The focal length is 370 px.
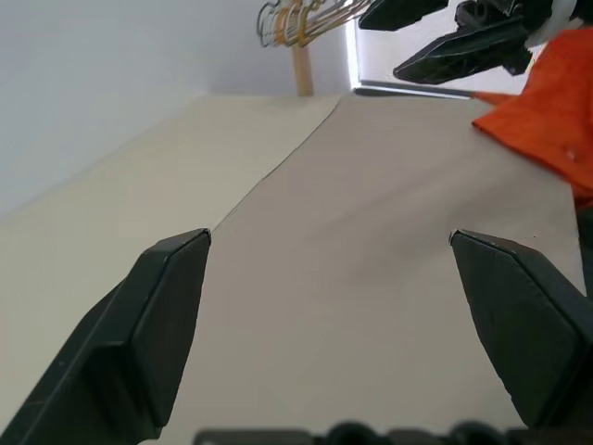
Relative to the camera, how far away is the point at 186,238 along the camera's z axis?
0.088 metres

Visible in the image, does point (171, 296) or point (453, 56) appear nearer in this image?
point (171, 296)

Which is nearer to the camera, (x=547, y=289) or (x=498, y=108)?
(x=547, y=289)

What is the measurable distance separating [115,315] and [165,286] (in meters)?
0.010

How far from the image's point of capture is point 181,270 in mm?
78

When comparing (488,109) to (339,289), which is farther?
(488,109)

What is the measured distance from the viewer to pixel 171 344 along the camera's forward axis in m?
0.073

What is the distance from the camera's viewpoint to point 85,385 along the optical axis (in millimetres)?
58

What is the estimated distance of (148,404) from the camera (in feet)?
0.217

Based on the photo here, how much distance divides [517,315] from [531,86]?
670mm

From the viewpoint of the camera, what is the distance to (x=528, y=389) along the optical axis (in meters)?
0.071

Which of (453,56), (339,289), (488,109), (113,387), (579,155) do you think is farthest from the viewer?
(488,109)

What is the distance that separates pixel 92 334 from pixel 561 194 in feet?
1.692

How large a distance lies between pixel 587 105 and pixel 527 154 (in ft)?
0.474

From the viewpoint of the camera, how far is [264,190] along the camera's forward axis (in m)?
0.550

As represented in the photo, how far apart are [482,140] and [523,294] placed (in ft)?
1.877

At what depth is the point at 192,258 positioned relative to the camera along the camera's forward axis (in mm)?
86

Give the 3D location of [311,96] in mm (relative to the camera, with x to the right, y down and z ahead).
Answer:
(37, -296, 859)

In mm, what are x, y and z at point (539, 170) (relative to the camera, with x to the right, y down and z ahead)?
(325, -70, 482)

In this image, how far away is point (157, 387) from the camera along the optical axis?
67 millimetres

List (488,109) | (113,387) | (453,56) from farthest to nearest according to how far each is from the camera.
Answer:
(488,109), (453,56), (113,387)

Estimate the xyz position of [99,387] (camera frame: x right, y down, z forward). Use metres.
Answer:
(-0.032, 0.027, 0.060)

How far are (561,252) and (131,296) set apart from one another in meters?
0.410
